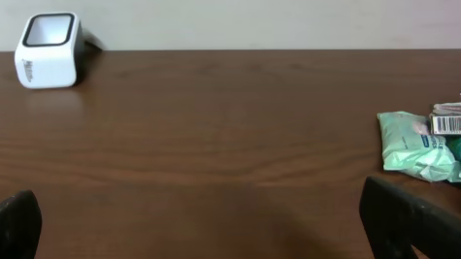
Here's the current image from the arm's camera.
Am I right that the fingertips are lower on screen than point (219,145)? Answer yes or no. yes
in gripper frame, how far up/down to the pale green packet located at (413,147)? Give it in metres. 0.108 meters down
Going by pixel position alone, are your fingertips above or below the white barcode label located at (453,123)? below
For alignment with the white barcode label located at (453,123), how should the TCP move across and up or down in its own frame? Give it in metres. 0.272 meters right, 0.088 meters down
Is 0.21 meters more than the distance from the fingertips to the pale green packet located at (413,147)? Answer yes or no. no
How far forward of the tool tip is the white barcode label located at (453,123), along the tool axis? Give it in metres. ~0.216 meters
